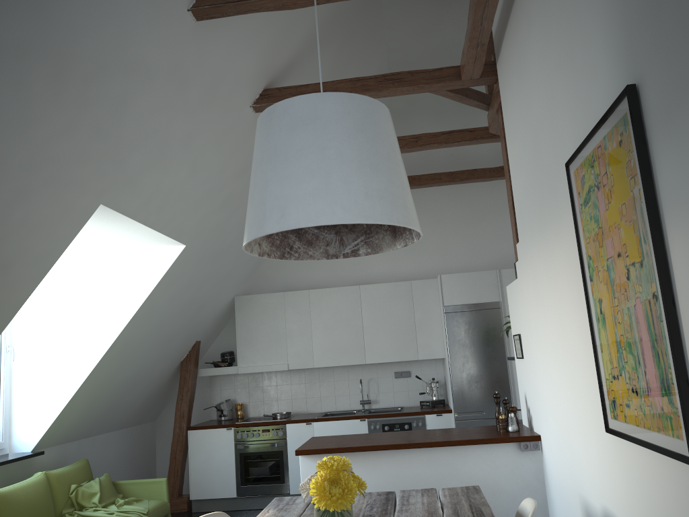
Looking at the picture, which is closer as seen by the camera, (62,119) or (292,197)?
(292,197)

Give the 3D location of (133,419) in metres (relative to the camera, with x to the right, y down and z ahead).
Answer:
(-2.37, 1.80, 6.70)

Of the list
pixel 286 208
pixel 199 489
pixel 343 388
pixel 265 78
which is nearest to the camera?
pixel 286 208

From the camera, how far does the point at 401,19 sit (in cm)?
586

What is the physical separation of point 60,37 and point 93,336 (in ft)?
10.00

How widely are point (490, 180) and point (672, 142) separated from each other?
5.47m

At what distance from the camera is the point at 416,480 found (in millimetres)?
4095

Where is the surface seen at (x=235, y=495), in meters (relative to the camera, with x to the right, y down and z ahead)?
(-1.17, 2.56, 6.45)

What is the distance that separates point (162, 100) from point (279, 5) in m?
0.92

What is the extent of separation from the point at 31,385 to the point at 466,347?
13.8 ft

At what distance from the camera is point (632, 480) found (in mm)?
2319

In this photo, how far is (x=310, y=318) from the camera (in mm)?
6954

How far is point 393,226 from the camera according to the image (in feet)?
8.32

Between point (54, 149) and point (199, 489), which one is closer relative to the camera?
point (54, 149)

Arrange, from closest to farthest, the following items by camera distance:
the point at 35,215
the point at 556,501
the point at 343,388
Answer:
the point at 35,215 → the point at 556,501 → the point at 343,388

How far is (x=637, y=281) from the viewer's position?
2006mm

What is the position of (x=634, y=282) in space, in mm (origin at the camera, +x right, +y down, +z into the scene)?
(988, 81, 2031)

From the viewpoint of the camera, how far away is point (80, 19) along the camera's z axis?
275 cm

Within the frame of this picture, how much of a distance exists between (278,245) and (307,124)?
0.63 meters

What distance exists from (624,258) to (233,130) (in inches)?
129

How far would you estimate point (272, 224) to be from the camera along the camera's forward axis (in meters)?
2.06

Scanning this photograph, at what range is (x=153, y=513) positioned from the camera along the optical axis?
16.0 feet

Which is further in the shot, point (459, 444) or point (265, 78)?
point (265, 78)
